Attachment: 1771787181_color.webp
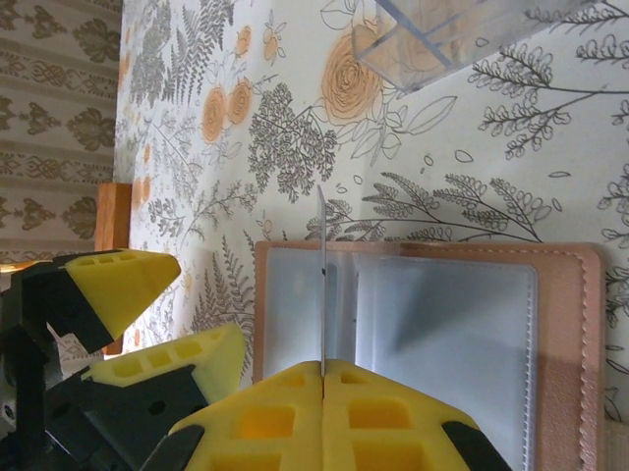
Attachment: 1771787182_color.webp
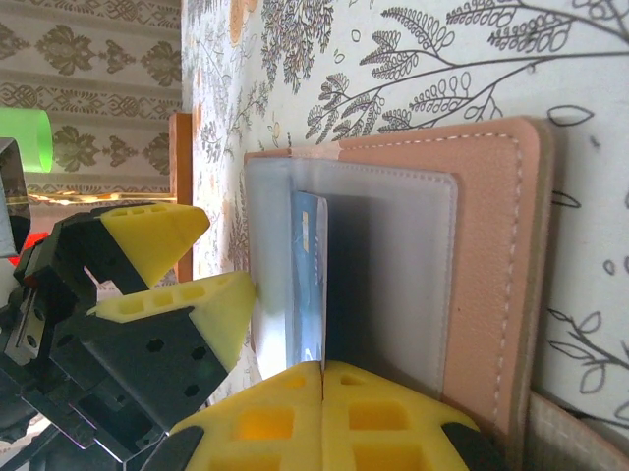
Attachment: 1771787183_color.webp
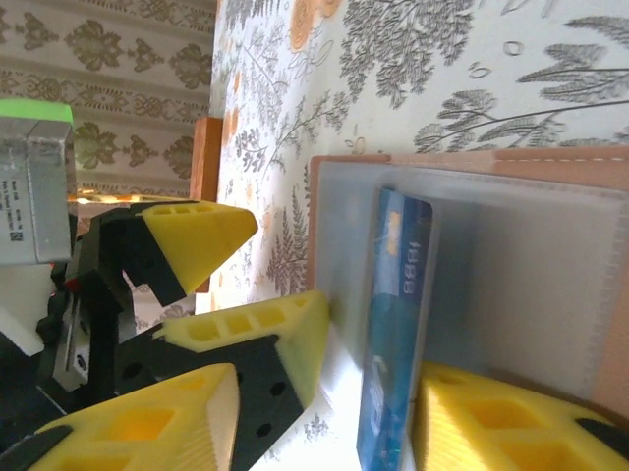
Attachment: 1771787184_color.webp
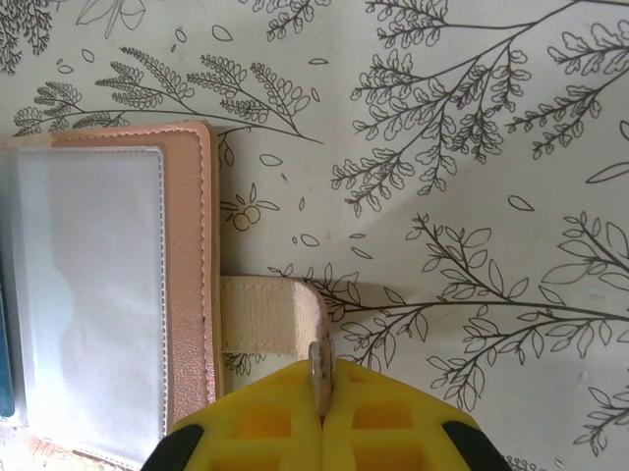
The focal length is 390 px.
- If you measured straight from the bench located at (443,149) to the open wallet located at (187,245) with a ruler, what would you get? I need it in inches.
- 2.7 inches.
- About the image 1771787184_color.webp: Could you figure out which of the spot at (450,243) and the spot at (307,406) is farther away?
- The spot at (450,243).
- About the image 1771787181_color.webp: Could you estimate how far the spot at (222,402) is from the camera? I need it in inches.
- 2.8 inches.
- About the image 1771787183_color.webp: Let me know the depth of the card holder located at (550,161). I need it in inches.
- 3.2 inches.
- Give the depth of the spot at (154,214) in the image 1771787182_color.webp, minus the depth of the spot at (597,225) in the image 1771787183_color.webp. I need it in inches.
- 6.7 inches.
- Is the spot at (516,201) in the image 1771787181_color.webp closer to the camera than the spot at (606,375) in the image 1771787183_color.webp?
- Nope.
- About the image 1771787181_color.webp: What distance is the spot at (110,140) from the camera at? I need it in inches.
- 24.8 inches.
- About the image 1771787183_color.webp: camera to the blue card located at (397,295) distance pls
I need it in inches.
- 3.4 inches.
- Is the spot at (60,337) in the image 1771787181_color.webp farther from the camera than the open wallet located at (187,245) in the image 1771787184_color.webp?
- Yep.
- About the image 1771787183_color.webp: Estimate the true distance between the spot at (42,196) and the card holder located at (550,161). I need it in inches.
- 5.4 inches.
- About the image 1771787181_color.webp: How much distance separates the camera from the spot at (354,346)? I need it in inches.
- 6.1 inches.
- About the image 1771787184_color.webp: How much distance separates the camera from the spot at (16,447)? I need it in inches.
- 5.8 inches.
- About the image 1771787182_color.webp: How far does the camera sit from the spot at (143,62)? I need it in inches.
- 23.7 inches.
